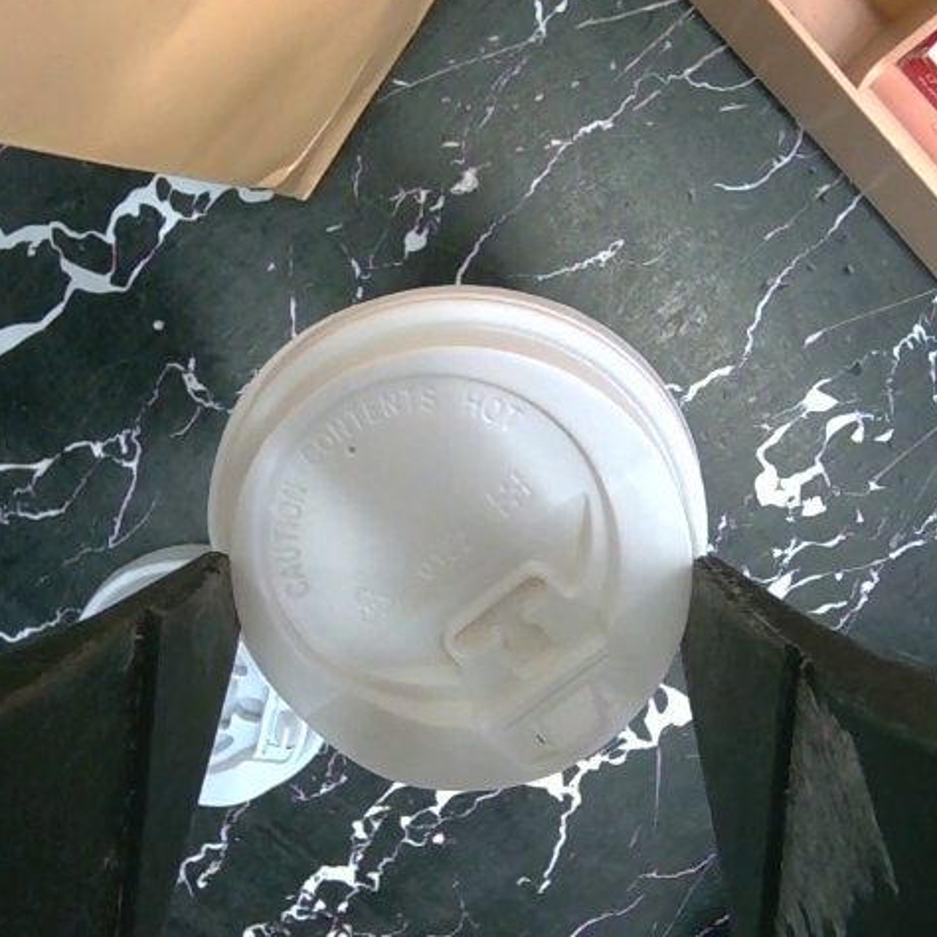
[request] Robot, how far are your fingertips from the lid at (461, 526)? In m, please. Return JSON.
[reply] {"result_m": 0.010}
